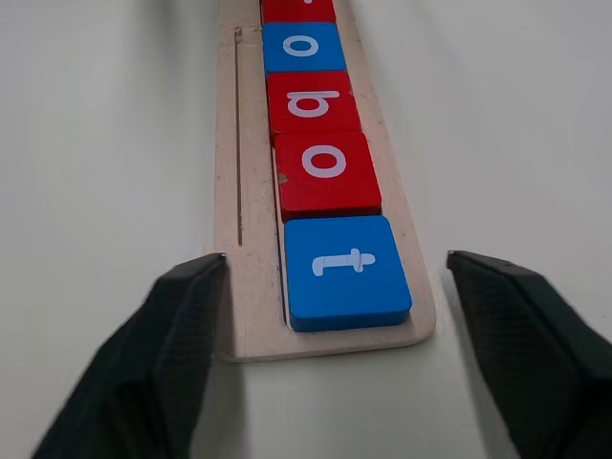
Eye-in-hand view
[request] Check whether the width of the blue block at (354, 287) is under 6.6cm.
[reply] yes
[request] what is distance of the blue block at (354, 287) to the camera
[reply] 9.8cm
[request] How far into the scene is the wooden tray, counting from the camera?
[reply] 10.1cm
